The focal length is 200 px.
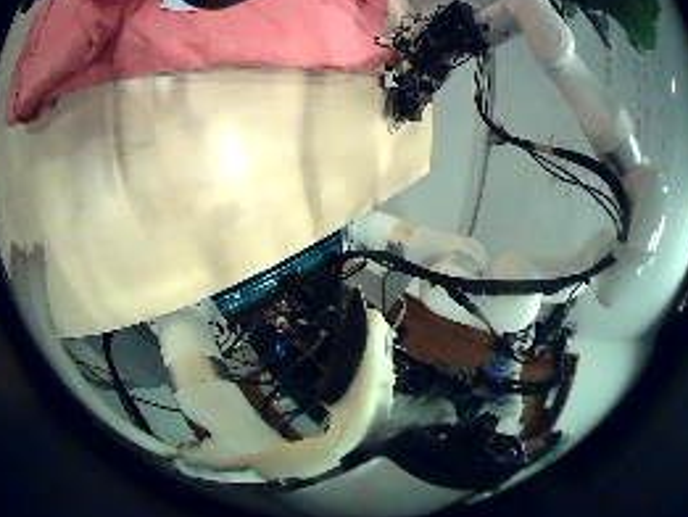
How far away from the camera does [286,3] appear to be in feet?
0.32

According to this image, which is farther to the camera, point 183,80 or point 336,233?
point 336,233

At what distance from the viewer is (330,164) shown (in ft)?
1.06

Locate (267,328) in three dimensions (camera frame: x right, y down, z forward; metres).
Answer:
(-0.194, 0.198, 0.542)

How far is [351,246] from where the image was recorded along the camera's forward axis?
0.56 m

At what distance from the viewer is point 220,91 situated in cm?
14.7

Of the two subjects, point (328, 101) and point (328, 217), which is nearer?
point (328, 101)

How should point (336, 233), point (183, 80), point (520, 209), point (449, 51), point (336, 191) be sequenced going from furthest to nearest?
point (520, 209), point (336, 233), point (336, 191), point (449, 51), point (183, 80)

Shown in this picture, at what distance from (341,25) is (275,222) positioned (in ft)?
1.12

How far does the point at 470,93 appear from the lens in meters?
0.62

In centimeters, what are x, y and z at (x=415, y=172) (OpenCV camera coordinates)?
(22.8, -25.3, 56.7)

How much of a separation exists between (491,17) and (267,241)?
502 millimetres

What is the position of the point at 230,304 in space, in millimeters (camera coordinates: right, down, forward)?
(-221, 111, 396)

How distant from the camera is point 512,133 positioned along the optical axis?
2.097 ft

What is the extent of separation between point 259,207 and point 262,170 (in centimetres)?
5.5

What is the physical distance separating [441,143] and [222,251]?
112.4 centimetres

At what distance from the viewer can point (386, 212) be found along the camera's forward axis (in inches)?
58.75

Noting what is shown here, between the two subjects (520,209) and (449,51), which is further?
(520,209)

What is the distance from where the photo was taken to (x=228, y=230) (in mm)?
262

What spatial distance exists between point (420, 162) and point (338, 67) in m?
0.45

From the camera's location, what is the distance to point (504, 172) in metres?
0.80

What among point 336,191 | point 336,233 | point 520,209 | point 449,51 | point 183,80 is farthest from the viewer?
point 520,209

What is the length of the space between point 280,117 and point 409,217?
51.18 inches
